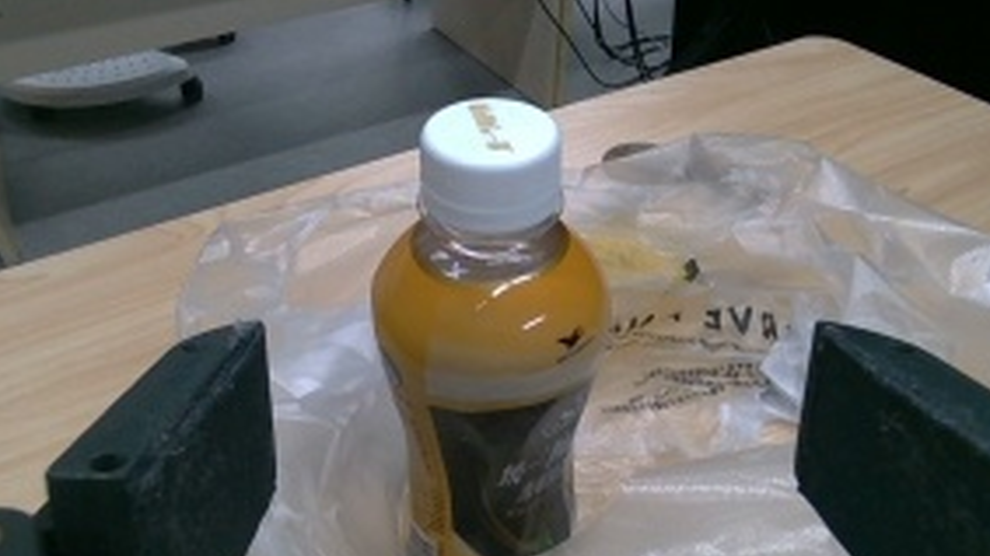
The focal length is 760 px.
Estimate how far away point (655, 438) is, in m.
0.300
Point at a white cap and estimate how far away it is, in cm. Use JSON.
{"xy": [488, 141], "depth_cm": 15.6}
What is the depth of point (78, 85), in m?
1.652
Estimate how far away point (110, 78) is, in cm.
167.0
